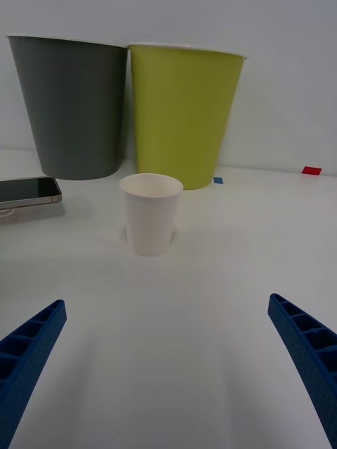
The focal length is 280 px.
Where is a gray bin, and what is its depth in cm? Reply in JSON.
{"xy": [74, 106], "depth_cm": 45.4}
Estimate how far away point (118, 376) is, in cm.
20.2
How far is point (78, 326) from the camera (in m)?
0.24
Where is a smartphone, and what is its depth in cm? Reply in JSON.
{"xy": [27, 191], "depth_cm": 37.9}
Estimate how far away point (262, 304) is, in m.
0.28
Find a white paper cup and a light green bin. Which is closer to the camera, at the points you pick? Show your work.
White paper cup: at (150, 212), depth ≈ 29.0 cm
Light green bin: at (182, 113), depth ≈ 44.5 cm
Compare the depths: 29.0 < 44.5
Closer: white paper cup
